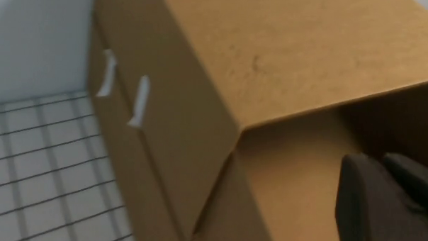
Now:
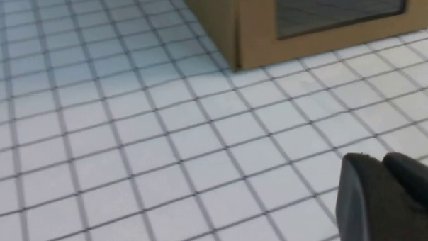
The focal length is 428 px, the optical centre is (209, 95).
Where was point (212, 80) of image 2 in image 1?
out of view
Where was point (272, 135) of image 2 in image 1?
out of view
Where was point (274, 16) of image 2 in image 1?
out of view
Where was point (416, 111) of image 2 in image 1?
out of view
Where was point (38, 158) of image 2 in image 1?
out of view
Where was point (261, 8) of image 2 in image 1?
out of view
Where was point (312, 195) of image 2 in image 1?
out of view
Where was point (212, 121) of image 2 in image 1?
out of view
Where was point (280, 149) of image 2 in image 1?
out of view
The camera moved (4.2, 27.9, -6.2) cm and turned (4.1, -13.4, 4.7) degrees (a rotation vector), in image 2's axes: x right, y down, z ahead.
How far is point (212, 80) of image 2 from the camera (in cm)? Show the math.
Match in image 1: out of view, so can't triangulate
Depth ≈ 48.0 cm
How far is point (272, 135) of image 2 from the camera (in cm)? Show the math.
Match in image 1: out of view, so can't triangulate
Depth ≈ 41.7 cm
